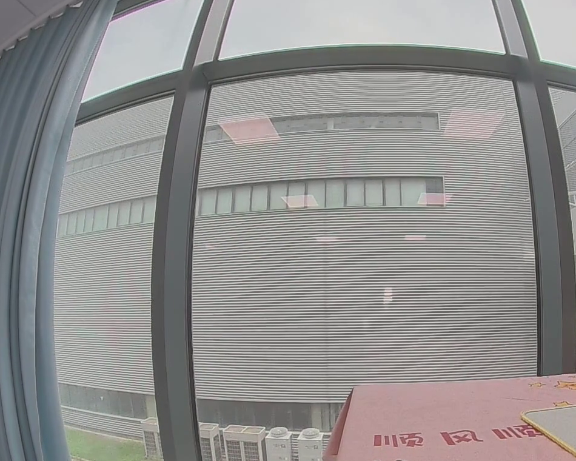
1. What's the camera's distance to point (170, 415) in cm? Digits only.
103.7
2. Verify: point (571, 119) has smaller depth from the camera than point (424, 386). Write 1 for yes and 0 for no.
0
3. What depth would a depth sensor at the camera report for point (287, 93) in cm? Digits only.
141.9
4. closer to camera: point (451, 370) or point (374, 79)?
point (451, 370)
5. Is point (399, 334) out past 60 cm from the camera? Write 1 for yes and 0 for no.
1
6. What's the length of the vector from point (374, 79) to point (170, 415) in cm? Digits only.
156.6
